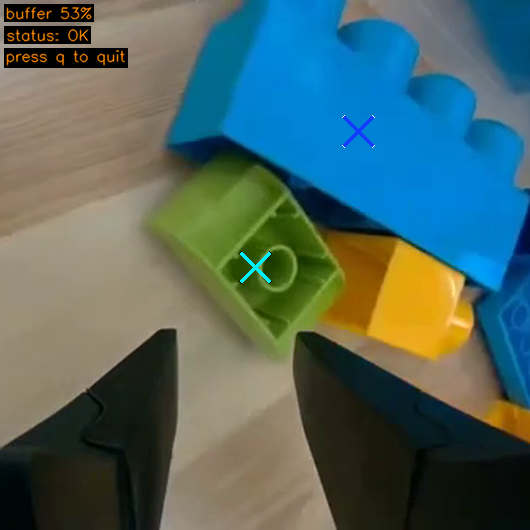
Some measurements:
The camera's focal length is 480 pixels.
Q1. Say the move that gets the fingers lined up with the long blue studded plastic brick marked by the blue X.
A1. 34 millimetres to the right / 46 millimetres up

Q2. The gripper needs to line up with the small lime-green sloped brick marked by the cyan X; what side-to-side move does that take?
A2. 5 millimetres to the right

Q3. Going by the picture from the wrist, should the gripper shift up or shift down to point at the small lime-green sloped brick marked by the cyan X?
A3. up

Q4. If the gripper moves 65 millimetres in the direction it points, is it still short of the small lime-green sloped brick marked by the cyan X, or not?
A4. no

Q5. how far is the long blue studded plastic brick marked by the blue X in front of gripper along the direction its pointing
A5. 41 millimetres

